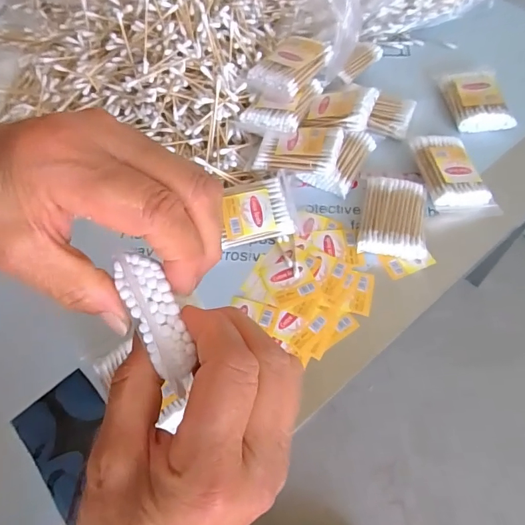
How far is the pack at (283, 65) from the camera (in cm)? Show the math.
Endpoints: (317, 40), (263, 97)
Actual size ≈ 7.7 cm
Size in the image = sqrt((317 - 263)^2 + (97 - 40)^2) = 79 px
Focal length ≈ 440 px
Distance = focal length * actual size / size in the image = 440 * 7.7 / 79 = 42.9 cm
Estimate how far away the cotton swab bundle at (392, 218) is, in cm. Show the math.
Endpoints: (392, 178), (392, 256)
Actual size ≈ 7.0 cm
Size in the image = 256 - 178 = 78 px
Distance = focal length * actual size / size in the image = 440 * 7.0 / 78 = 39.5 cm
